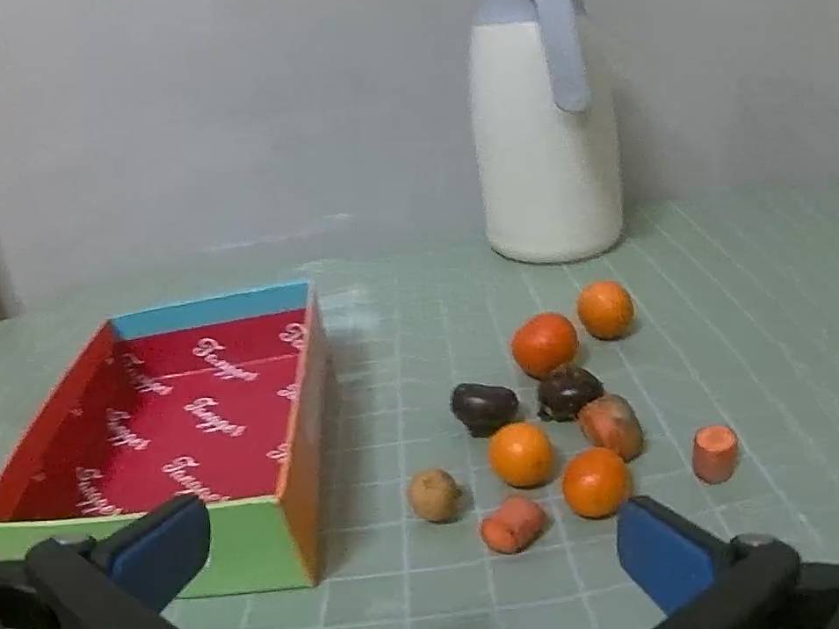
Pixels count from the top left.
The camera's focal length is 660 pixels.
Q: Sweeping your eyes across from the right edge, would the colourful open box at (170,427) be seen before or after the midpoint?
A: after
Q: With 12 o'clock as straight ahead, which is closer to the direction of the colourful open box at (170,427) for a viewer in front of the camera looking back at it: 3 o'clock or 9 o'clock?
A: 3 o'clock
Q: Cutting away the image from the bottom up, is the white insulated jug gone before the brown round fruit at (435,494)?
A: no
